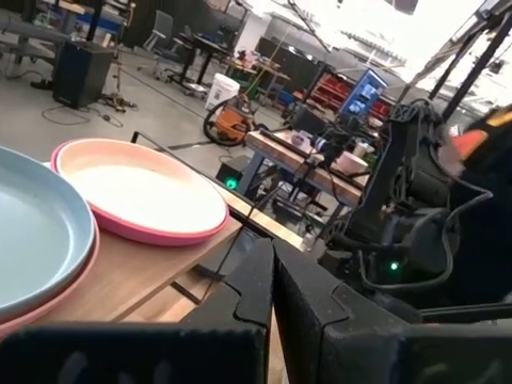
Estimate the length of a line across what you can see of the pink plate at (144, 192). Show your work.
True span ≈ 18.5 cm
Edge pixels: (51, 157), (222, 228)
Span in the image = √((222 - 51)² + (228 - 157)²) = 185 px
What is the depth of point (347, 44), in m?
4.70
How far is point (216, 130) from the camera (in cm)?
440.6
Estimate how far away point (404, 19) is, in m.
4.42
